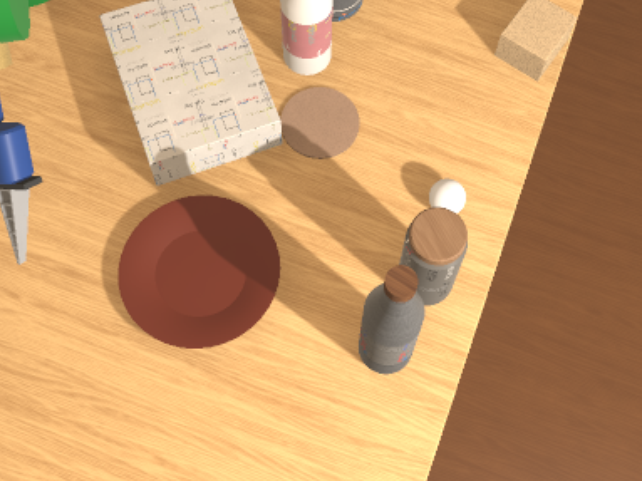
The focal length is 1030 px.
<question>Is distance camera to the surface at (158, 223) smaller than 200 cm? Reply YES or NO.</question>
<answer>YES</answer>
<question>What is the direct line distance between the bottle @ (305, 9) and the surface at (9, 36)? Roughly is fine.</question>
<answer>about 36 cm</answer>
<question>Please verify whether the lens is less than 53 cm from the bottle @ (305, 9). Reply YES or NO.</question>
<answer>NO</answer>
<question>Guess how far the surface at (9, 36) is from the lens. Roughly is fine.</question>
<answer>about 88 cm</answer>
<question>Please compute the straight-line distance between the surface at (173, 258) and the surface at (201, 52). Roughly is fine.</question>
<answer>about 24 cm</answer>
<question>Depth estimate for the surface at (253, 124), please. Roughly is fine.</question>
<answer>about 116 cm</answer>
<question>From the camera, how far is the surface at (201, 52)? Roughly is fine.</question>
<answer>about 120 cm</answer>
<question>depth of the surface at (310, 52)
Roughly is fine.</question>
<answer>about 121 cm</answer>
